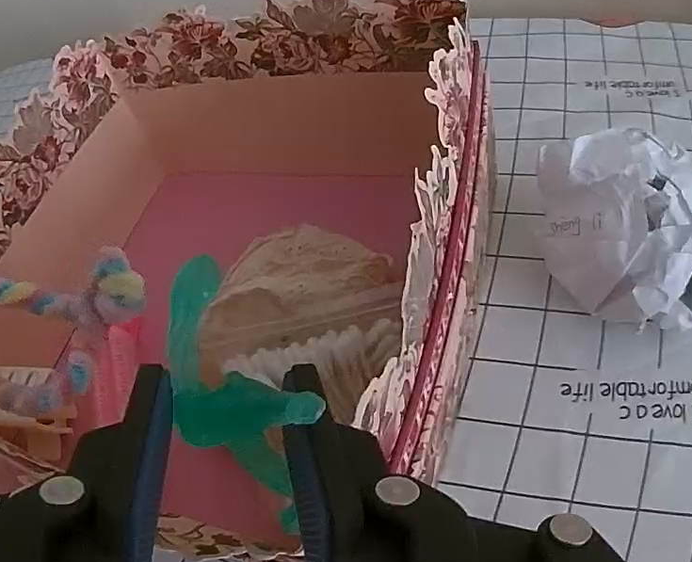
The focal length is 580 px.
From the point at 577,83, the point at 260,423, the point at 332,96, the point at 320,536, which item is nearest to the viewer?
the point at 320,536

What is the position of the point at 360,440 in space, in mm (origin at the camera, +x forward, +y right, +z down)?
(98, 3, 27)

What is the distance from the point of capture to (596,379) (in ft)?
0.782

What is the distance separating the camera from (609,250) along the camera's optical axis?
216 mm

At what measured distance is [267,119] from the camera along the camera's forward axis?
1.061 ft

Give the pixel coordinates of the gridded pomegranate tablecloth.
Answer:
(680,489)

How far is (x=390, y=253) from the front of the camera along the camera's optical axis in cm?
29.8

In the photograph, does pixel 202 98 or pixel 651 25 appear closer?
pixel 202 98

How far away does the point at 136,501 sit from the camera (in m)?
0.076

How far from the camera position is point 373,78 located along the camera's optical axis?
28.3cm

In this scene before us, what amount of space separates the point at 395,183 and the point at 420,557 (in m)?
0.272

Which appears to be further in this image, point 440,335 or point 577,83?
point 577,83

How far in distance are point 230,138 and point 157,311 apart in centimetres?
11.4

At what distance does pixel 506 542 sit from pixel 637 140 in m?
0.210

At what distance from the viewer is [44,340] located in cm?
29.8

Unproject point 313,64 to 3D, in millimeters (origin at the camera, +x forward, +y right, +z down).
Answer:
(288, -14, -112)

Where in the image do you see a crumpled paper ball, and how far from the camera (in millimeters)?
(637, 225), 211 millimeters

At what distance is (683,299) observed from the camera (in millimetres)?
222

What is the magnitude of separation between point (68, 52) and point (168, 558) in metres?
0.279
